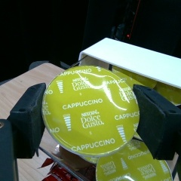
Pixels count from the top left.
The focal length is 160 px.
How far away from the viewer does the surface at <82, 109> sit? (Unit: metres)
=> 0.086 m.
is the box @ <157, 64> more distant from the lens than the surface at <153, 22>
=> No.
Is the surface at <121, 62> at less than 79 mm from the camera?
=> No.
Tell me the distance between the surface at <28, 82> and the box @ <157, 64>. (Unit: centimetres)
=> 44.1 cm.
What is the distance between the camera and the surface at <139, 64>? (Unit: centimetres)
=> 18.5 cm.
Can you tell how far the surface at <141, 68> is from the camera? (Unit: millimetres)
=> 179 mm.
